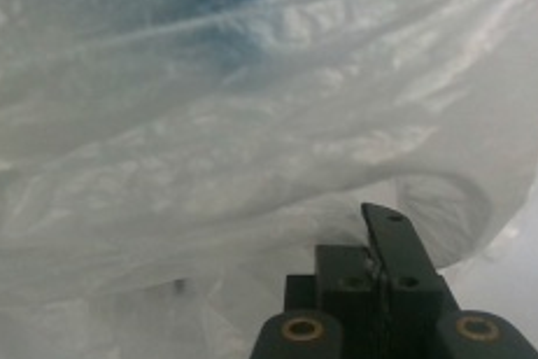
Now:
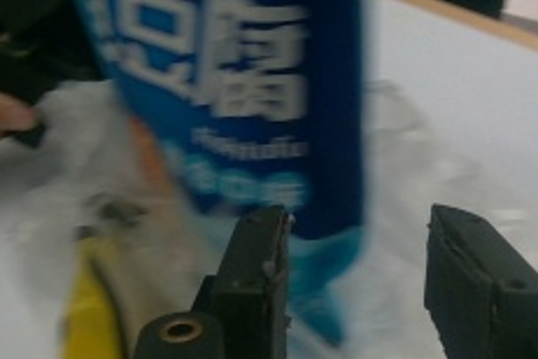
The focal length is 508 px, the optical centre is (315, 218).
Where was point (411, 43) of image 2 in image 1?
out of view
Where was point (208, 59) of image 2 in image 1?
out of view
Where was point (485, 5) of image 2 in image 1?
out of view
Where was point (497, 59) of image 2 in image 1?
out of view
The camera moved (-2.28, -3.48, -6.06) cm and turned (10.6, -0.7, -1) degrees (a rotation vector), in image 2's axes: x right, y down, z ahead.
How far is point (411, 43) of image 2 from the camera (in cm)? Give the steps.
Match in image 1: out of view, so can't triangulate
Depth ≈ 45.1 cm
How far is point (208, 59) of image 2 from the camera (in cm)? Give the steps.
Match in image 1: out of view, so can't triangulate
Depth ≈ 14.8 cm
